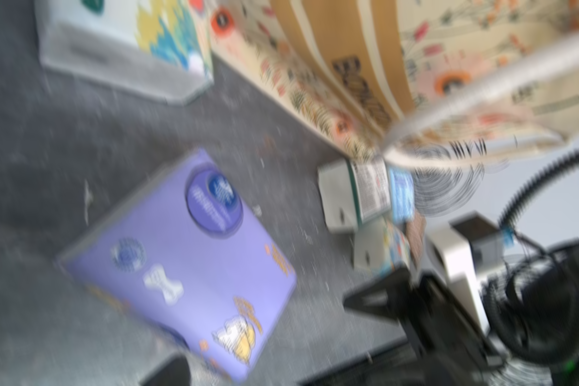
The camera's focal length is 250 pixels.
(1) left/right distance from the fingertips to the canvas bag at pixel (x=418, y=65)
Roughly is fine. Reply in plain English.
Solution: Close to 9 cm right.
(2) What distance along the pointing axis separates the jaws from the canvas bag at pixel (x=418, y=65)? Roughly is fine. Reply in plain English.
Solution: Something like 18 cm.
